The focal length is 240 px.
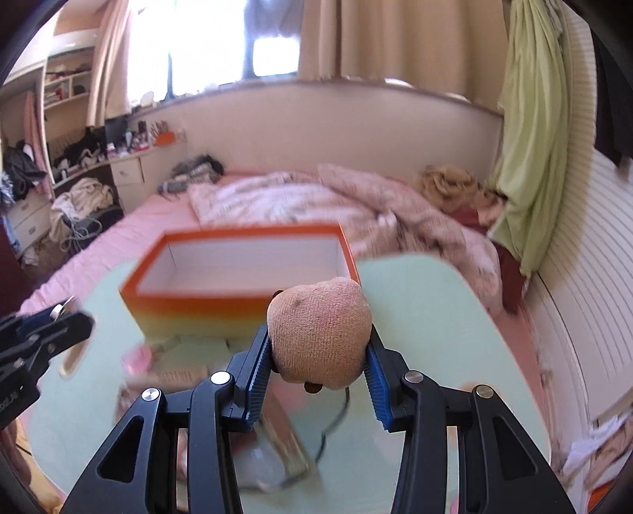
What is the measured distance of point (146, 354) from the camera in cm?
19.2

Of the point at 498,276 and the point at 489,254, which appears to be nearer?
the point at 498,276

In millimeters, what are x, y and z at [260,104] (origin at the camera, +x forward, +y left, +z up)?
(1099, 312, 907)

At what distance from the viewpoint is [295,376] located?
0.315 ft

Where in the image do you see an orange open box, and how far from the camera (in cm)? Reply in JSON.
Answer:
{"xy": [237, 273], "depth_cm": 31.9}

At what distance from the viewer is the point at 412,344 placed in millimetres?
233

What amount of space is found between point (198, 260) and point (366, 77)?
107.1cm

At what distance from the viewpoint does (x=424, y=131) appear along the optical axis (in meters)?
0.97

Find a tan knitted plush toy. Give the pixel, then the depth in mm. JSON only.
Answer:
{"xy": [321, 327], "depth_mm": 96}

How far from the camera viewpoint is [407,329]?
0.25m

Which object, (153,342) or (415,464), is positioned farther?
(153,342)

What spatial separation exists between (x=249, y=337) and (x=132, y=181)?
4.951ft

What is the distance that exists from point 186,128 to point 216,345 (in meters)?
1.64

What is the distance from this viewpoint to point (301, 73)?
910 mm

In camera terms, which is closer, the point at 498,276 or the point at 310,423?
the point at 310,423

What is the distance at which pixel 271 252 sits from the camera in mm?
314

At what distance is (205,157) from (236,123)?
28.6 centimetres

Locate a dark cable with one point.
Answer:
(336, 418)

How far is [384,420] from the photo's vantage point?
6.6 centimetres

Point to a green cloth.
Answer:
(534, 158)

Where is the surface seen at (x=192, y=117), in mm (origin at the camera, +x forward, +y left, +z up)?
(1201, 811, 985)
